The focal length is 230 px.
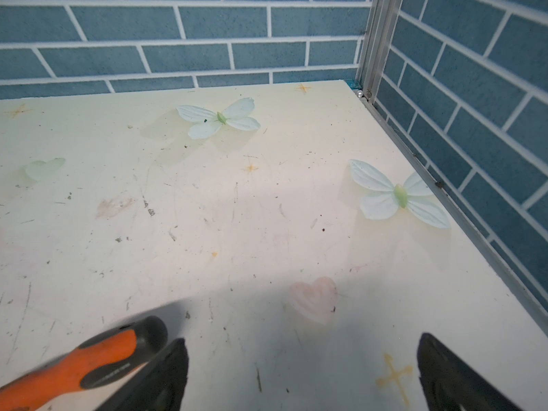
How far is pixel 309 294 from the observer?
16.5 centimetres

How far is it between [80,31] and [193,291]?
1.219 feet

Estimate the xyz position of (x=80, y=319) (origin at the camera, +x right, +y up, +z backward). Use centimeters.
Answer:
(-12.6, -7.0, -16.4)

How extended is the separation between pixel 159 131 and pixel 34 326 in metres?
0.210

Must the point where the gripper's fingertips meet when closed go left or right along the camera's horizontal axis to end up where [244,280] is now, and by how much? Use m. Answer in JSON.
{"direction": "left", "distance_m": 0.030}

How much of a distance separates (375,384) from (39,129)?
42.3 centimetres

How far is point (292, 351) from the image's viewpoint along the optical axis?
0.143m

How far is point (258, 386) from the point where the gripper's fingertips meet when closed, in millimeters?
63

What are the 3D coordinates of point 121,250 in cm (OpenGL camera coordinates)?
(-12.0, -3.4, -19.6)

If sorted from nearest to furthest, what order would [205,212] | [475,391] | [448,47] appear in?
1. [475,391]
2. [205,212]
3. [448,47]

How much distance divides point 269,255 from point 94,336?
120 mm

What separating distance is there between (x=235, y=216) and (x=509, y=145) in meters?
0.277

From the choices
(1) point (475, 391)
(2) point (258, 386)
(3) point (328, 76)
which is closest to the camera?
(1) point (475, 391)

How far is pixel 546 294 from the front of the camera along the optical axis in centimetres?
18.6

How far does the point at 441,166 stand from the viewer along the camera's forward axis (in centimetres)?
29.7

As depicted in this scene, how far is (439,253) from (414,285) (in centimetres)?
4.3

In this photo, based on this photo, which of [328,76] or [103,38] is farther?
[328,76]

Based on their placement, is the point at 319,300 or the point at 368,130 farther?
the point at 368,130

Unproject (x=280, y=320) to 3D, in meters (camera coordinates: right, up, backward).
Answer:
(0.005, -0.073, -0.155)

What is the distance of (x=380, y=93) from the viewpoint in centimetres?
41.0

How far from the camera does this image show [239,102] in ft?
1.124

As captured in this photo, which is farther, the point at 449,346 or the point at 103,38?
the point at 103,38

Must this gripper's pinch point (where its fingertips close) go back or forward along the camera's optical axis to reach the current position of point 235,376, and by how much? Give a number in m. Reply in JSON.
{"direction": "forward", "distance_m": 0.044}

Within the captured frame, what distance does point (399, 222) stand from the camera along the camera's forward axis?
0.205 metres

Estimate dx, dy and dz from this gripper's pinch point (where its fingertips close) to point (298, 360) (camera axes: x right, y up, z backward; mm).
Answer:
(7, -36, -47)

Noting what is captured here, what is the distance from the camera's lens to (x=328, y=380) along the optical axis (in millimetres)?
132

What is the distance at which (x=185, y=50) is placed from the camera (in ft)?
1.194
